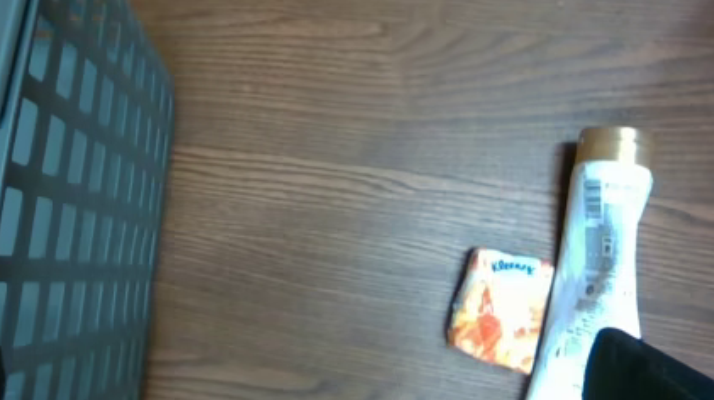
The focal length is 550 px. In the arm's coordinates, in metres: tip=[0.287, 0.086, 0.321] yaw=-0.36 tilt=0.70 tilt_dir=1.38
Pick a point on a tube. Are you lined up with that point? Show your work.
Tube: pixel (594, 290)
Going straight down, the gripper lands at: (344, 312)
Gap right in the image: about 0.163 m
Gap up in the image: about 0.018 m
Image right, in the arm's axes = (cos(yaw), sin(yaw)) = (cos(-0.36), sin(-0.36)) = (0.936, -0.352)
Image up, in the arm's axes = (-sin(yaw), cos(yaw)) = (0.352, 0.936)
Move = gap right * image right + gap up * image up = 0.163 * (0.936, -0.352) + 0.018 * (0.352, 0.936) = (0.159, -0.041) m
Target = tip + move = (0.287, 0.086) + (0.159, -0.041) = (0.446, 0.045) m
Distance to move = sqrt(0.159^2 + (-0.041)^2) = 0.164 m
Lined up (within 0.02 m)? 0.164 >= 0.02, so no
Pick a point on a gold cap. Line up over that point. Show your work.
Gold cap: pixel (619, 144)
Going straight down, the gripper lands at: (344, 312)
Gap right in the image: about 0.184 m
Gap up in the image: about 0.111 m
Image right, in the arm's axes = (cos(yaw), sin(yaw)) = (cos(-0.36), sin(-0.36)) = (0.936, -0.352)
Image up, in the arm's axes = (-sin(yaw), cos(yaw)) = (0.352, 0.936)
Move = gap right * image right + gap up * image up = 0.184 * (0.936, -0.352) + 0.111 * (0.352, 0.936) = (0.211, 0.039) m
Target = tip + move = (0.287, 0.086) + (0.211, 0.039) = (0.498, 0.125) m
Distance to move = sqrt(0.211^2 + 0.039^2) = 0.215 m
Lined up before the move (within 0.02 m)? 0.215 >= 0.02, so no
